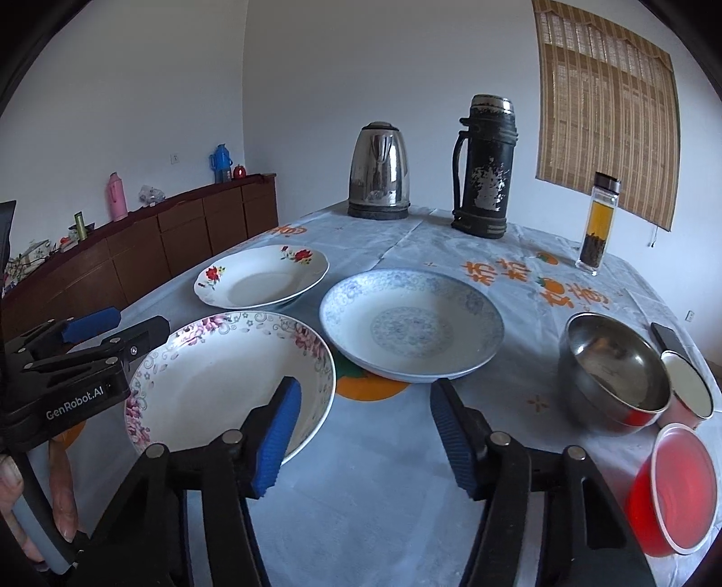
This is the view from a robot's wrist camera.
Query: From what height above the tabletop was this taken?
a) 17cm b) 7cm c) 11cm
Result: a
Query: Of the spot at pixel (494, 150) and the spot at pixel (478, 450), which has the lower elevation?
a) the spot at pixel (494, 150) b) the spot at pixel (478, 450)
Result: b
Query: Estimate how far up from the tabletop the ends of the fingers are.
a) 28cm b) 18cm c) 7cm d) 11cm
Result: c
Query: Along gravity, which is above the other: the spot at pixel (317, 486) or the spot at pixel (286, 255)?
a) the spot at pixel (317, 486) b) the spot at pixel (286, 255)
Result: b
